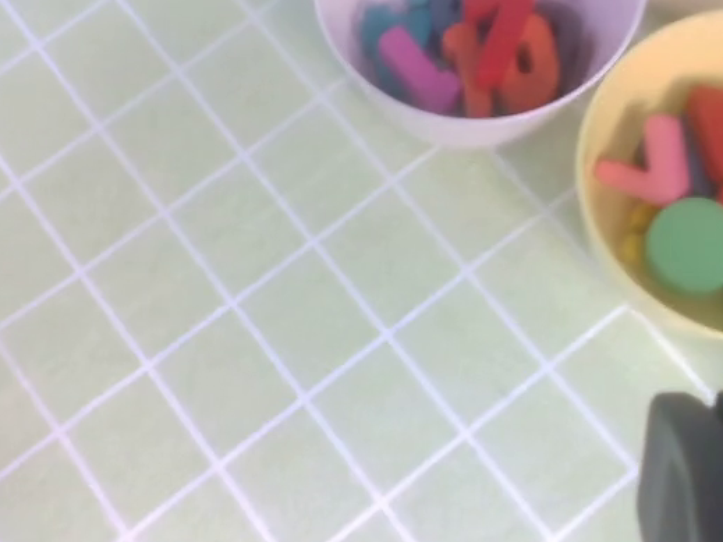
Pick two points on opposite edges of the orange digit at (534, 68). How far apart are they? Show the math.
Physical span: about 1.9 cm
Edges: (514, 60), (559, 79)
Span in the image = sqrt((559 - 514)^2 + (79 - 60)^2) = 49 px
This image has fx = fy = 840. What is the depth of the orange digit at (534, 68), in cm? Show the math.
Distance from the camera = focal length * physical span / span in the image = 840 * 1.9 / 49 = 32.6 cm
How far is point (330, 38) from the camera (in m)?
0.31
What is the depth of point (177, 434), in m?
0.31
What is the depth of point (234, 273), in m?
0.33
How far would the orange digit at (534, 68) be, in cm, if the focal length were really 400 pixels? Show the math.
Distance from the camera = focal length * physical span / span in the image = 400 * 1.9 / 49 = 15.5 cm
